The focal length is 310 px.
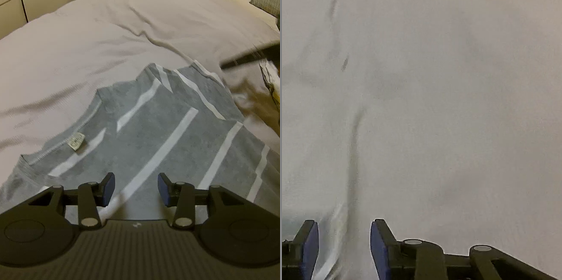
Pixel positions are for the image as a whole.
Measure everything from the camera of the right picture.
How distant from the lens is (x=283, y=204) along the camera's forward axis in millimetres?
169

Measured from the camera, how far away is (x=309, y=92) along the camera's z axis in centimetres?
23.9

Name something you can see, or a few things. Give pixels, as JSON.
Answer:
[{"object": "sheet", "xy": [470, 80]}]

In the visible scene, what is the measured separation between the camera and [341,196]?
0.17m

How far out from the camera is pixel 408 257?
9.3 centimetres

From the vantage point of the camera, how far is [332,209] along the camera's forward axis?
168mm

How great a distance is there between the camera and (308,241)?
9.7 centimetres

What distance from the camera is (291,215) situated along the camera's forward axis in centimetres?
16.5
